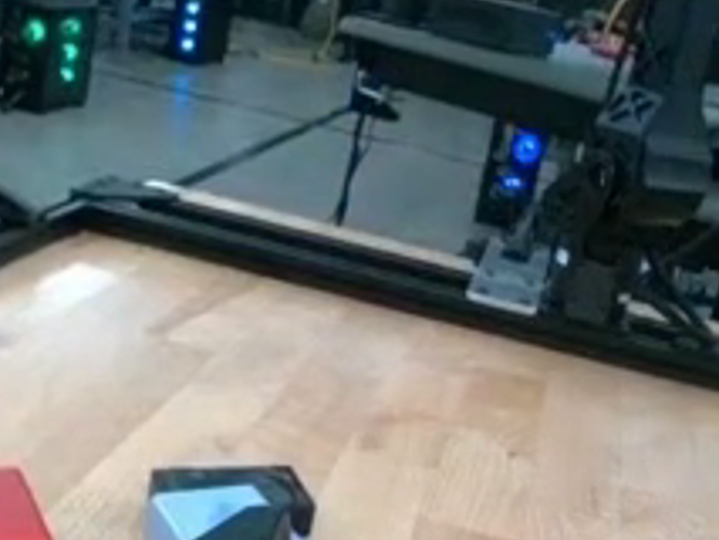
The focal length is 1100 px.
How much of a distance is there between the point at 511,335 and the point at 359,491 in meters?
0.277

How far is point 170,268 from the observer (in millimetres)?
760

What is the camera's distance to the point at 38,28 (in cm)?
438.5

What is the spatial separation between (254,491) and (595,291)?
39.0 centimetres

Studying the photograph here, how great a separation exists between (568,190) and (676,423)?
0.598 ft

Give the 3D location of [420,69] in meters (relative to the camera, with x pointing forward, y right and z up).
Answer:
(1.225, 0.070, 0.219)

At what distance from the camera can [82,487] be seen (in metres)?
0.465

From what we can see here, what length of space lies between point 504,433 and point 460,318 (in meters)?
0.172

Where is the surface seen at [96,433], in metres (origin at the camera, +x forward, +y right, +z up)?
(0.514, -0.121, -0.077)

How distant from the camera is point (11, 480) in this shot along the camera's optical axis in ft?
1.343

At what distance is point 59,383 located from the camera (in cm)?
55.8

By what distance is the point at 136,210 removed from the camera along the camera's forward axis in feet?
2.672

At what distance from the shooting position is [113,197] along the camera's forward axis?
0.824 metres

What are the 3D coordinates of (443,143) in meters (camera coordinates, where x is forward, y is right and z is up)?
(4.168, 0.326, 0.471)

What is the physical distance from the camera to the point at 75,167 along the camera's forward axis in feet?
12.872

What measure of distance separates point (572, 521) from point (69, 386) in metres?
0.258

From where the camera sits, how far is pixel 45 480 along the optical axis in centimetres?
46.6
